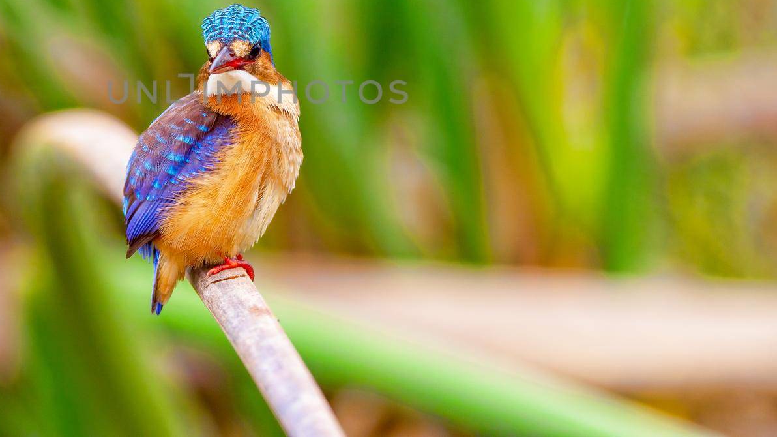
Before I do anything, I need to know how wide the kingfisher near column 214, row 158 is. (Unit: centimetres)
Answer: 5.1
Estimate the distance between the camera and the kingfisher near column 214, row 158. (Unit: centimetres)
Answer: 46.8
